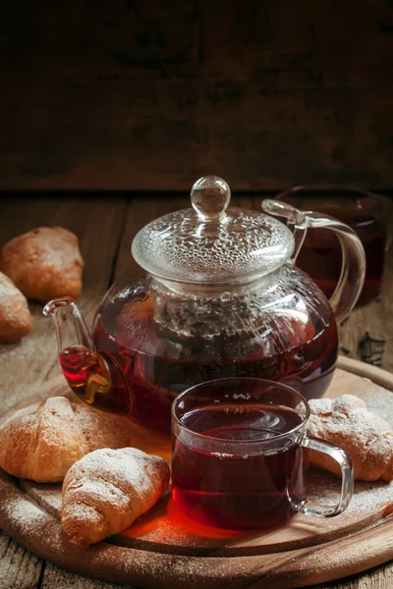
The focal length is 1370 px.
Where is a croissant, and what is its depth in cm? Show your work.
Location: (110, 492)
Endpoints: (63, 525), (160, 457)
Size in the image = sqrt((160 - 63)**2 + (525 - 457)**2) = 118 px
Real size ~ 6.1 cm
Depth = focal length * real size / size in the image = 1370 * 6.1 / 118 = 70.8 cm
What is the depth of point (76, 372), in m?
0.800
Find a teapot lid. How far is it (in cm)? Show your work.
Location: (212, 240)
Endpoints: (132, 244), (293, 239)
Size in the image = sqrt((293 - 132)**2 + (244 - 239)**2) = 161 px
Real size ~ 9.2 cm
Depth = focal length * real size / size in the image = 1370 * 9.2 / 161 = 78.3 cm
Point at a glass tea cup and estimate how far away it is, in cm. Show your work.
Location: (247, 455)
Endpoints: (172, 417), (347, 504)
Size in the image = sqrt((347 - 172)**2 + (504 - 417)**2) = 195 px
Real size ~ 10.1 cm
Depth = focal length * real size / size in the image = 1370 * 10.1 / 195 = 71.0 cm
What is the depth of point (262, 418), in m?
0.734
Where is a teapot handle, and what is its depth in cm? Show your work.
Location: (347, 249)
Endpoints: (271, 199), (360, 294)
Size in the image = sqrt((360 - 271)**2 + (294 - 199)**2) = 130 px
Real size ~ 8.1 cm
Depth = focal length * real size / size in the image = 1370 * 8.1 / 130 = 85.4 cm
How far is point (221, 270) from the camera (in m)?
0.763
